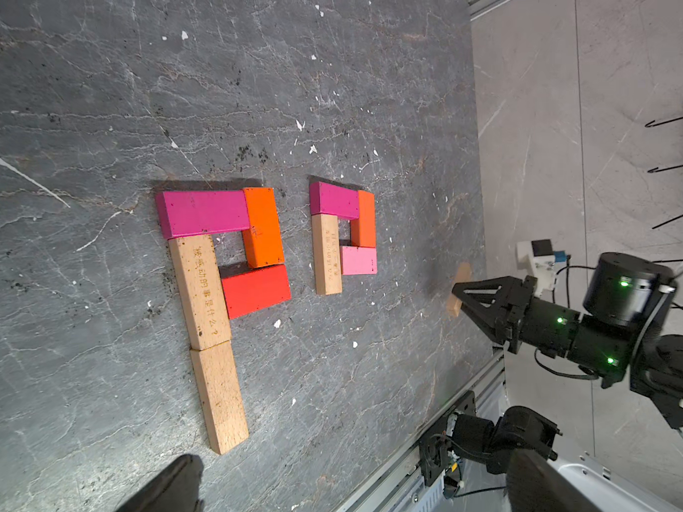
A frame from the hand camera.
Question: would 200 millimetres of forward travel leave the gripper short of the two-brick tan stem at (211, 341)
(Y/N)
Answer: N

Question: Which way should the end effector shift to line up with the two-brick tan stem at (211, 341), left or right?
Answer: left

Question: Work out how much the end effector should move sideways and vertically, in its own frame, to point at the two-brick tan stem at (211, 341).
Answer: left: 102 millimetres, down: 51 millimetres

